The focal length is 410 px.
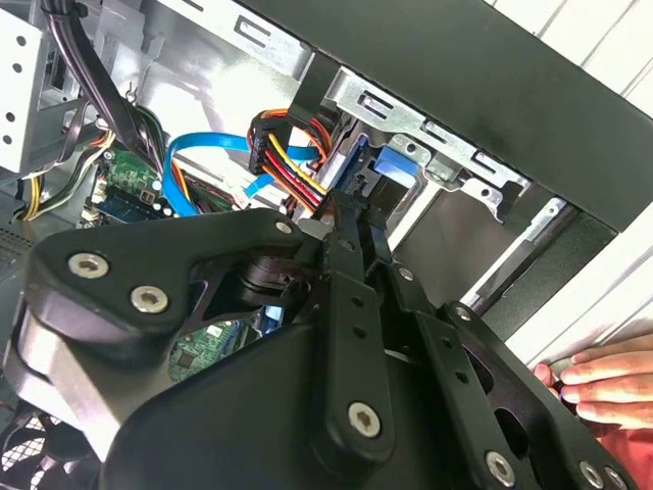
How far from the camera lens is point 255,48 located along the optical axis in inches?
5.27

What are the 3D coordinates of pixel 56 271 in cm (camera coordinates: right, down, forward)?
(-4.6, 0.5, 6.8)

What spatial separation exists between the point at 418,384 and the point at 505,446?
2.1 cm

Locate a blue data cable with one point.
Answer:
(170, 182)

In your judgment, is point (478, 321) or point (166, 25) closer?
point (478, 321)

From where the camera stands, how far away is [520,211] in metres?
0.155

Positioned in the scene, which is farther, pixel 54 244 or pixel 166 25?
pixel 166 25

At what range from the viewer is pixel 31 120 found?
0.159 metres

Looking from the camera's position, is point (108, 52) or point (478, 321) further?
point (108, 52)

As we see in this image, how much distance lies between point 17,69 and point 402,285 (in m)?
0.159

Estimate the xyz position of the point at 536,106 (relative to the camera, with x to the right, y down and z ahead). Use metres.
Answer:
(0.070, -0.045, 0.133)

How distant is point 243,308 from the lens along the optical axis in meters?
0.115

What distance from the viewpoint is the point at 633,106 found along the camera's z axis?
13.2cm

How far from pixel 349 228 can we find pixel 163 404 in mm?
86

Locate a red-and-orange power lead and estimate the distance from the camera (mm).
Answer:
[281, 153], 170 mm

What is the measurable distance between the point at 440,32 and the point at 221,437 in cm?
12.5

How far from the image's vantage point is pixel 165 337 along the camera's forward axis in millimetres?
70

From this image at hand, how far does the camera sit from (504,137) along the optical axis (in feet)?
0.454

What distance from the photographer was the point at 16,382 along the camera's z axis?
8.0 centimetres
